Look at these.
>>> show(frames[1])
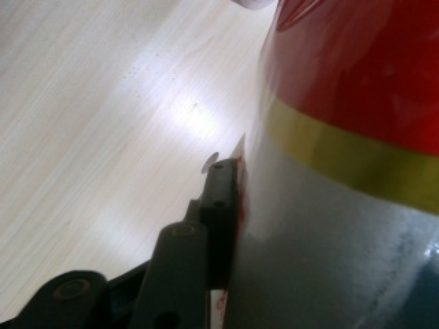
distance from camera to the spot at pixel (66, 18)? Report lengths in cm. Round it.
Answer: Roughly 17 cm.
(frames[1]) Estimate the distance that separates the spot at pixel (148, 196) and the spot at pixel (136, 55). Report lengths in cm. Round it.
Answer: Roughly 22 cm.
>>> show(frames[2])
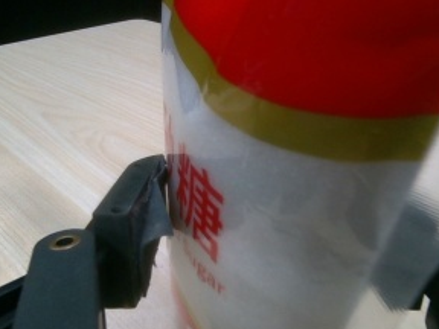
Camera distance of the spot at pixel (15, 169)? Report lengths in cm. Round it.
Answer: Roughly 27 cm.
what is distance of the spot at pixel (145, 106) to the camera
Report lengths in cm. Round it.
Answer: Roughly 37 cm.
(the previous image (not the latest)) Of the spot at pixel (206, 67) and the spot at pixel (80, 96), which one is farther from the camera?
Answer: The spot at pixel (206, 67).
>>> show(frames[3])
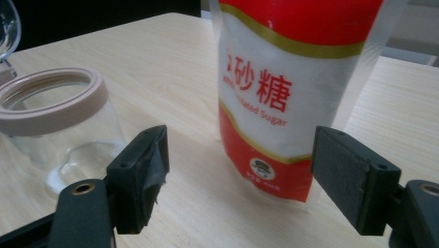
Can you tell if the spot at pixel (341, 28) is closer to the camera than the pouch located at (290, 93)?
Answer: Yes.
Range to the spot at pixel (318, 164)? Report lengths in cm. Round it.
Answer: Roughly 10 cm.
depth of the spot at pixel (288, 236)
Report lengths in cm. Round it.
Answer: Roughly 17 cm.
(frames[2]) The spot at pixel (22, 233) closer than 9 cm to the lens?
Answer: No.
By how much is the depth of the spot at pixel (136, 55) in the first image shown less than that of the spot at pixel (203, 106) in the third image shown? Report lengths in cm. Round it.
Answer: 8 cm.
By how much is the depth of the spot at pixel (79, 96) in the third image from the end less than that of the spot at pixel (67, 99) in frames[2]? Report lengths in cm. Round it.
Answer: 17 cm.
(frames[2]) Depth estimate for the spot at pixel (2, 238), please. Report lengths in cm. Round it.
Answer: Roughly 21 cm.
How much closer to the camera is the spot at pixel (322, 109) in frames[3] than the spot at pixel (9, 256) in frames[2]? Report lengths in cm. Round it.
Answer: 7 cm.
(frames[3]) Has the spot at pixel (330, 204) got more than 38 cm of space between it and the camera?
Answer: No.
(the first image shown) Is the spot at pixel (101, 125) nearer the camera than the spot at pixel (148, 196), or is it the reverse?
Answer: The spot at pixel (101, 125).
